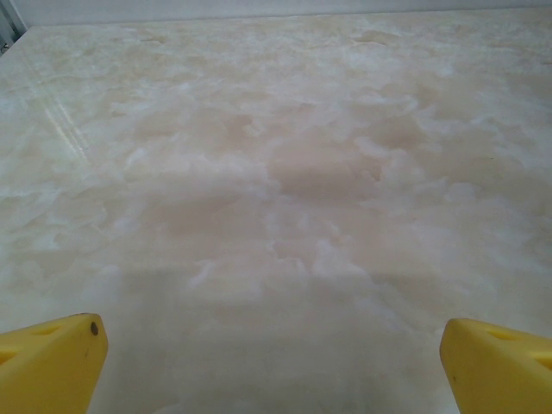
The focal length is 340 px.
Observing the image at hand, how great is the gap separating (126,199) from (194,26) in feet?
0.791

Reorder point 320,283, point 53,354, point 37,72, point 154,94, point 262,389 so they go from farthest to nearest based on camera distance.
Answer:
point 37,72 → point 154,94 → point 320,283 → point 262,389 → point 53,354

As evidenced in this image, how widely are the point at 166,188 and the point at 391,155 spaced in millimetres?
144

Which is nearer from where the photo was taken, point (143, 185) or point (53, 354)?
point (53, 354)

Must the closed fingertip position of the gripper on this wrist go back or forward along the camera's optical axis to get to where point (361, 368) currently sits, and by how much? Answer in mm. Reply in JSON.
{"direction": "forward", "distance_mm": 46}

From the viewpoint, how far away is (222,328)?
153mm

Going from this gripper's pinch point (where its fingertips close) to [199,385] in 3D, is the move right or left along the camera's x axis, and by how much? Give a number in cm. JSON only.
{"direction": "left", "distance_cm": 3.0}

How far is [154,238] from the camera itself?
0.608 feet

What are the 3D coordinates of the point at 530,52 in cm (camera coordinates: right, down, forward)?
(22.9, -13.8, 29.5)

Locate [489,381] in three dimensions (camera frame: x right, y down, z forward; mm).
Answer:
(49, 38, 74)

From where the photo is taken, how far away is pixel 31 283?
0.171 m

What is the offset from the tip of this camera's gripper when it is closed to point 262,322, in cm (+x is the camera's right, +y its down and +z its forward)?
(-0.4, 1.7, 6.0)

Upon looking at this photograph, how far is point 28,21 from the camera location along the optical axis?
0.401 m

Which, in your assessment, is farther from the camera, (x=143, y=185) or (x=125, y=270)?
(x=143, y=185)

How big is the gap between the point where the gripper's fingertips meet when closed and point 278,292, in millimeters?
69

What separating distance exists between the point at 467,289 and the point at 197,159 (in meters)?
0.171

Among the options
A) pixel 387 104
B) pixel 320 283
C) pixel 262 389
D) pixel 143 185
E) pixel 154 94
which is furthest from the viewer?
pixel 154 94

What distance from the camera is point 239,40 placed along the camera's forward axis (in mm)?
329

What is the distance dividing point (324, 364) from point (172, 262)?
3.52 inches

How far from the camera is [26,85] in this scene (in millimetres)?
293

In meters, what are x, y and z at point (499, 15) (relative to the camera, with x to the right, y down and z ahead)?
(0.235, -0.199, 0.344)

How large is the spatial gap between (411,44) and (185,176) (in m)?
0.248

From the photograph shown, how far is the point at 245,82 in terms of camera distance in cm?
28.1

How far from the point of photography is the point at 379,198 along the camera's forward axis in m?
0.196

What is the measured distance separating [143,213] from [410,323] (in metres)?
0.152

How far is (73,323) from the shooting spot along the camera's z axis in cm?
8.3

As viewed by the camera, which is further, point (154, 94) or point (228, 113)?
point (154, 94)
